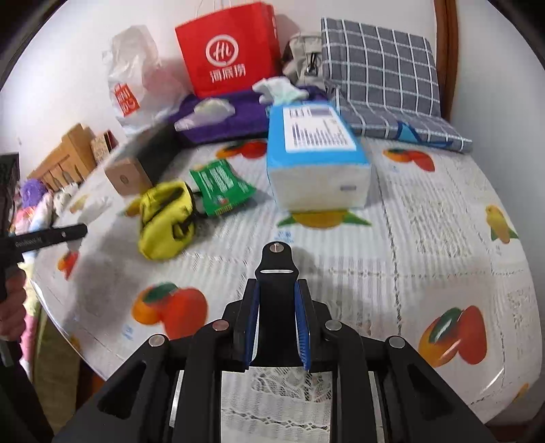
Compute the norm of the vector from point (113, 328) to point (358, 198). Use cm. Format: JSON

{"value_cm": 27.3}

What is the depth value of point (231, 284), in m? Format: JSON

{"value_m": 0.165}

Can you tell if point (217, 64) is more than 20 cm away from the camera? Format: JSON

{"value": true}

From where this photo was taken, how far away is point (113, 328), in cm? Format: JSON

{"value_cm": 14.3}

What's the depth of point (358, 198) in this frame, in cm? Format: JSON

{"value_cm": 18.7}

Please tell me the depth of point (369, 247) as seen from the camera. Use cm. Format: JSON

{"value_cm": 16.9}

